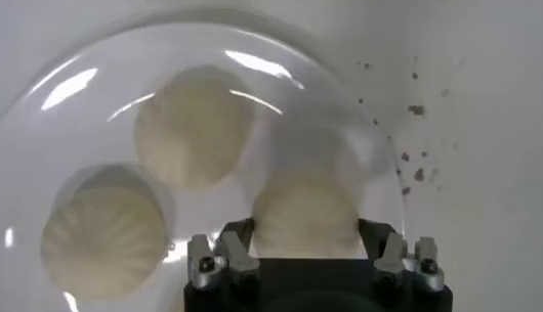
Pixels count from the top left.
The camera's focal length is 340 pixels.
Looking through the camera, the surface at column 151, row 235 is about 11.1 inches away.
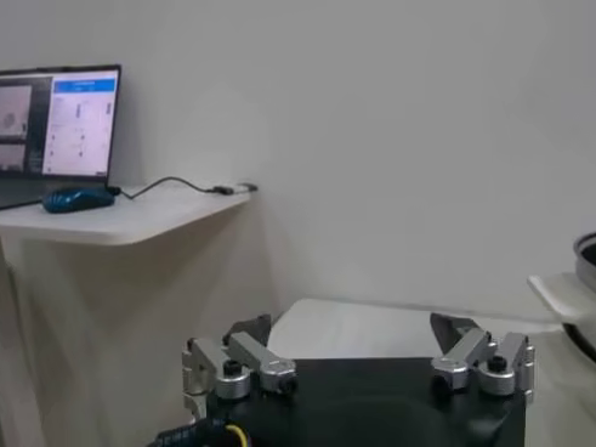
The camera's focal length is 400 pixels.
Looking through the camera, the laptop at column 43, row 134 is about 34.6 inches away.
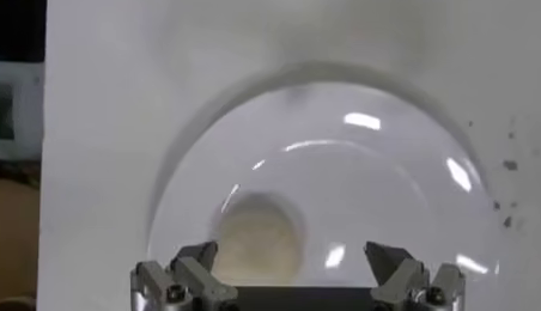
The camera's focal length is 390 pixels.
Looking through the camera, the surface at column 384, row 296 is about 6.4 inches away.
